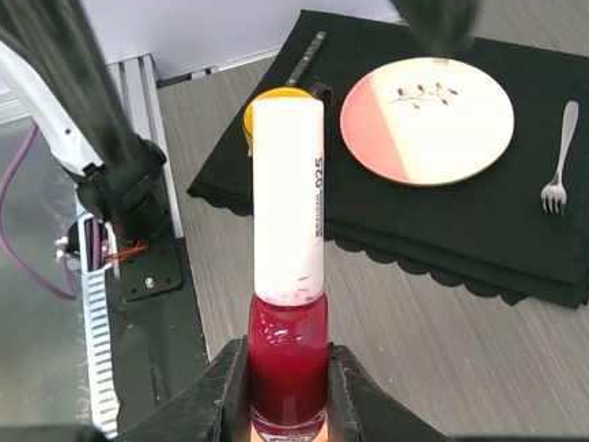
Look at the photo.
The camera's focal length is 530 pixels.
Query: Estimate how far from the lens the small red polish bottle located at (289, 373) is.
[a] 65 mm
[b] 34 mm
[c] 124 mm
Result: [c] 124 mm
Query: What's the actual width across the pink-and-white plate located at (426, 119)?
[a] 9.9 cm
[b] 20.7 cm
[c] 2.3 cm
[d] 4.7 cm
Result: [b] 20.7 cm
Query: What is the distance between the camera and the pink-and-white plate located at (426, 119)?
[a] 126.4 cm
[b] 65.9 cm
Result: [b] 65.9 cm
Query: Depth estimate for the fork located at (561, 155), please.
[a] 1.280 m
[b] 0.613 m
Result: [b] 0.613 m
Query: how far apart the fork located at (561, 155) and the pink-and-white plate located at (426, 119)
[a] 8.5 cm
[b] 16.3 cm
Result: [b] 16.3 cm
